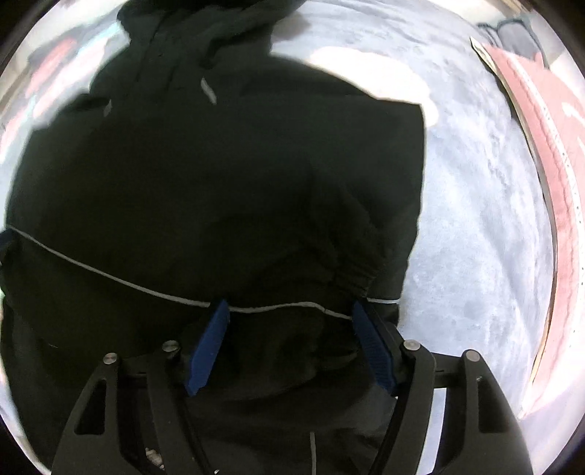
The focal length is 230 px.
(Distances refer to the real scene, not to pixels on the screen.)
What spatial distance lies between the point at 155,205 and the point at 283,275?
0.321 ft

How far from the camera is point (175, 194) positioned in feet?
0.44

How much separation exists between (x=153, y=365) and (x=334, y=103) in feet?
0.69

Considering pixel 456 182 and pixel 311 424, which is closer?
pixel 311 424

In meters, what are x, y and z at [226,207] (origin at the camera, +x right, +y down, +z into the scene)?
(-0.040, -0.024, 0.136)

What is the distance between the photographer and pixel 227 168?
139 mm

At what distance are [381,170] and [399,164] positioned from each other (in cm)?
2.1

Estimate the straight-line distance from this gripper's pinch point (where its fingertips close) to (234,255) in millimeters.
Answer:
46

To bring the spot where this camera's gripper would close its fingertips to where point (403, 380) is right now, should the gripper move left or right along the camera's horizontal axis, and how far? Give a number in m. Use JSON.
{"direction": "right", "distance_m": 0.039}

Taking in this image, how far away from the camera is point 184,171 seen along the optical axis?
0.450 ft

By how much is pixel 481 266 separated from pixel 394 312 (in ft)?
0.42

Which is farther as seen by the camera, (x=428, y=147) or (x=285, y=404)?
(x=428, y=147)

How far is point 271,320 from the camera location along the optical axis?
0.401ft

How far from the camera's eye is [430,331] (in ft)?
0.47

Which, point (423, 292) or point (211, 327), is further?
point (423, 292)

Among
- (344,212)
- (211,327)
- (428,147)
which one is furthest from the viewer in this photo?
(428,147)

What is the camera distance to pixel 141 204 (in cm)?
13.2

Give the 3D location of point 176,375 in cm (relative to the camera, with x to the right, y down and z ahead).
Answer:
(-4.1, 4.7, 6.3)

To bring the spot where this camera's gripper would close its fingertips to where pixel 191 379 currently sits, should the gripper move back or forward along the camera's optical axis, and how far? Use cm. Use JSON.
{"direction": "back", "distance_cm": 6.6}

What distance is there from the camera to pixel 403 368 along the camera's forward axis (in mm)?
67

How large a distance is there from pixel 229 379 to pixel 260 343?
2.9 centimetres

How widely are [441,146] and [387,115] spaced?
0.274 ft

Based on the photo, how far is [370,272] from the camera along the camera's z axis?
12.9cm

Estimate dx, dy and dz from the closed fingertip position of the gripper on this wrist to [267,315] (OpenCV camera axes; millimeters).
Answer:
(-14, 3, -6)

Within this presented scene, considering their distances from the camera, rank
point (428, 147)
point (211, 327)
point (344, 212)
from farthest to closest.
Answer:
point (428, 147) > point (344, 212) > point (211, 327)

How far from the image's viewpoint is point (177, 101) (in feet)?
0.51

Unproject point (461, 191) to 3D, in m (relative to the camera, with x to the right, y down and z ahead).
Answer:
(0.177, -0.056, 0.179)
